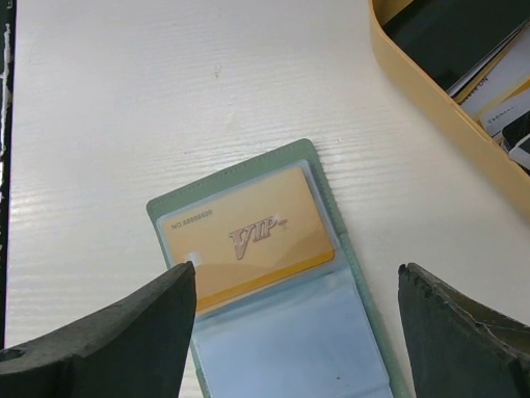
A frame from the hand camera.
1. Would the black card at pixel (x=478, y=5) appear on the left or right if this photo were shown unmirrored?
Right
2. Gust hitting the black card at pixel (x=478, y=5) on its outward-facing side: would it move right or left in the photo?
Left
